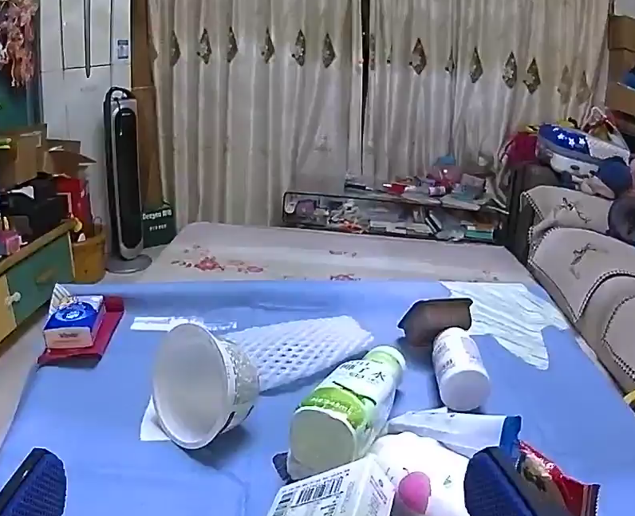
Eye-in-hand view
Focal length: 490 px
Looking through the camera, the tissue box located at (76, 323) is about 46.2 cm away.
The distance between the lens and the red wrapper located at (554, 482) is 25.8 cm.
In this photo, of the white pill bottle located at (460, 367) and the white cup located at (199, 383), the more distant one is the white pill bottle.
The estimated depth of the green bottle located at (347, 407) from the camera is 32.2 cm.
The dark tray located at (435, 319) is at a depth of 48.8 cm.
